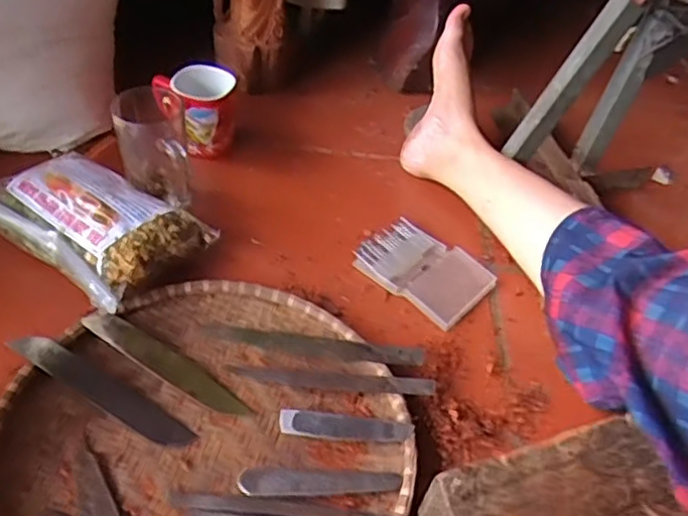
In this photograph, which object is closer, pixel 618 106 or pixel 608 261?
pixel 608 261

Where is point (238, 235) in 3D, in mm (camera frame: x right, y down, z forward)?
(-122, -26, 737)

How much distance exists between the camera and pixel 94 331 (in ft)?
1.94

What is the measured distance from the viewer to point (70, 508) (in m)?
0.49

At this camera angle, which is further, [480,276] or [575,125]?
[575,125]

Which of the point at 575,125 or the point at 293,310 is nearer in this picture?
the point at 293,310

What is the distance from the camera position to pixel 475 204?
76.5cm

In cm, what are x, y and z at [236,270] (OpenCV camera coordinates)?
(-11.9, 1.4, 70.3)

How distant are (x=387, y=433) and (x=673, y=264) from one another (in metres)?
0.29

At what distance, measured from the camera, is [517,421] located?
0.59 meters

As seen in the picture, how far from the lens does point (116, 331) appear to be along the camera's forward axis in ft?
1.96

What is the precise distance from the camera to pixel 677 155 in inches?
36.04

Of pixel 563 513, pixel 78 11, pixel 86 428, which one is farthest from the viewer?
pixel 78 11

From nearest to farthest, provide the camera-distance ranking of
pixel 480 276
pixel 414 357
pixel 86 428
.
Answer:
pixel 86 428 → pixel 414 357 → pixel 480 276

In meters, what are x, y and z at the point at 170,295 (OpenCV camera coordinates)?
(-0.174, 0.038, 0.639)

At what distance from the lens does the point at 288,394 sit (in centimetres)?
58.6

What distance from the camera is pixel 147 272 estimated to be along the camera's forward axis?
0.62 meters

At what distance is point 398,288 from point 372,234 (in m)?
0.09

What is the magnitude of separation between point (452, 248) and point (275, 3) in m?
0.42

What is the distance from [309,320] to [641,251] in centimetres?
31.2

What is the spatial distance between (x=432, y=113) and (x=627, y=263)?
0.34 metres

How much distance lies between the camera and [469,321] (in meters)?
0.68

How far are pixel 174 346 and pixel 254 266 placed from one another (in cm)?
13.4
